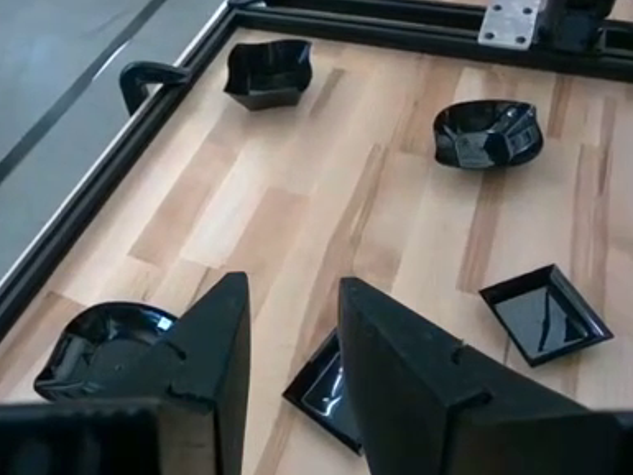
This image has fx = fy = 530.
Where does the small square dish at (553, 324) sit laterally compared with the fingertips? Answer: Right by 19.9 centimeters.
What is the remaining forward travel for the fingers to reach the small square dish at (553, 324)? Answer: 21.9 centimeters.
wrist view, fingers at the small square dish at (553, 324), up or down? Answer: Down.
